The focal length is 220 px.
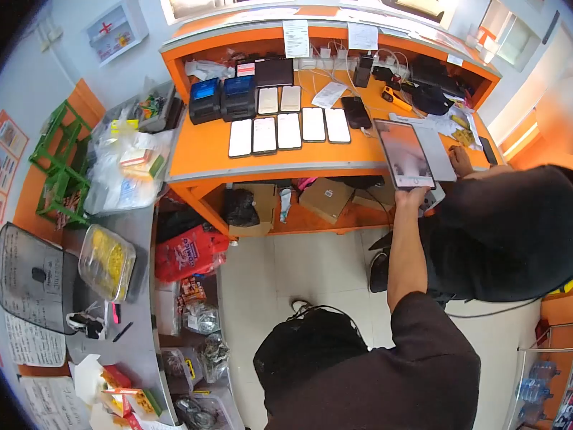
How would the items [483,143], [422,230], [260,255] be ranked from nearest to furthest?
[422,230], [483,143], [260,255]

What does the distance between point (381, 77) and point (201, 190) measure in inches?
36.59

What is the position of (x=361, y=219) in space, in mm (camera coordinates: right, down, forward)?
(491, 26, 1391)

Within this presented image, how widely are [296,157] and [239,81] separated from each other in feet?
1.23

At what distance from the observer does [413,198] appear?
0.49 m

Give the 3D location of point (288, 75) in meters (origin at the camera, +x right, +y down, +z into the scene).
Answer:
(-0.003, -0.583, 0.789)

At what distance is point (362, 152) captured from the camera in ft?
2.23

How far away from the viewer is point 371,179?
122.4cm

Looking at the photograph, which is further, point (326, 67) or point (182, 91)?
point (326, 67)

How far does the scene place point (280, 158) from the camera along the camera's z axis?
2.234ft

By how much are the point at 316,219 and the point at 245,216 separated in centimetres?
42.7

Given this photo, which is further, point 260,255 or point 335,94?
point 260,255

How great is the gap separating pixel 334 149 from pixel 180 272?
108.0cm

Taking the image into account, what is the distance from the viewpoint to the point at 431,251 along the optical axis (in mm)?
450

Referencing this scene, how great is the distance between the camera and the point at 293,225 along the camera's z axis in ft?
4.40

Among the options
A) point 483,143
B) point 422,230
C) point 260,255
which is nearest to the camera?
point 422,230

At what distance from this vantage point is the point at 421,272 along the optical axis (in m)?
0.38

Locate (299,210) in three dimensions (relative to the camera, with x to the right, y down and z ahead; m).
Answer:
(0.076, -0.028, 1.328)

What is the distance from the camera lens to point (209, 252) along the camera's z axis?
1217 mm

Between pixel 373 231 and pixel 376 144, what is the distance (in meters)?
0.93

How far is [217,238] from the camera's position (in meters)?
1.24

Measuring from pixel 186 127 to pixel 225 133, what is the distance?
17.2 cm
